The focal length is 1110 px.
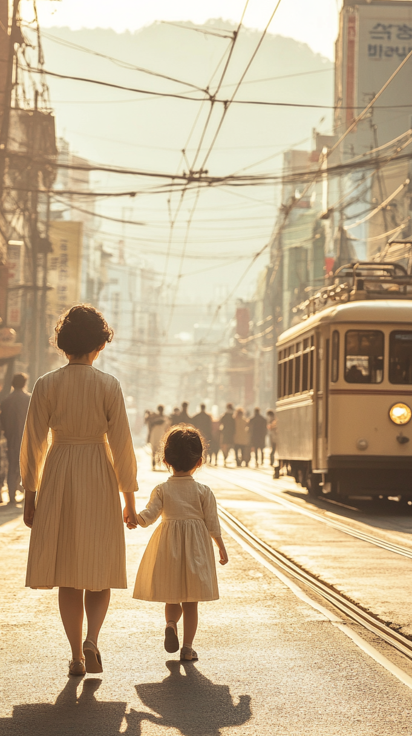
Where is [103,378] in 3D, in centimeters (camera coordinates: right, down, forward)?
(-51, 5, 553)

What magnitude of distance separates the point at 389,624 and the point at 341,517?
28.7ft

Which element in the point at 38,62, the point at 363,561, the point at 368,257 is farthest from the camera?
the point at 368,257

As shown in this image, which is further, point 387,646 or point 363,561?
point 363,561

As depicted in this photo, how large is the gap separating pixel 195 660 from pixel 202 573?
522 millimetres

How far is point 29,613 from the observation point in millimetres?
7501

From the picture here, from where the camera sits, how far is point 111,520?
17.7ft

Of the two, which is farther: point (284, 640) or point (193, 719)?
point (284, 640)

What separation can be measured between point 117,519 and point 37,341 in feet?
109

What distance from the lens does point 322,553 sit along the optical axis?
35.9 feet

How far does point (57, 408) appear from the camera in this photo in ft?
18.0

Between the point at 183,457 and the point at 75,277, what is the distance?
176 feet

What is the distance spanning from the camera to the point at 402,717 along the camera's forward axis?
482 centimetres

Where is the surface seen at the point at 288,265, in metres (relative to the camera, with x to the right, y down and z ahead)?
(5.77, -7.16, 77.51)

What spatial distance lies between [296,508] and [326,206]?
4622 cm

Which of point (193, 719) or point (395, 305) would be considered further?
point (395, 305)

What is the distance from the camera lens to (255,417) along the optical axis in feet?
115

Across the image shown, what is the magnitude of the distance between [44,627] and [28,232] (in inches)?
1706

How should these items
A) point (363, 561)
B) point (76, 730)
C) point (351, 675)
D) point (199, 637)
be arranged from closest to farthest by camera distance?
point (76, 730) → point (351, 675) → point (199, 637) → point (363, 561)

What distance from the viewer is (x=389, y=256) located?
143 ft

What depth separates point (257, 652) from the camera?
20.5 ft

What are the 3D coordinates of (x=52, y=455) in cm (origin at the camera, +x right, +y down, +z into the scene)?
(-76, 43, 551)

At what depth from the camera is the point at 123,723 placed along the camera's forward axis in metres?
4.65
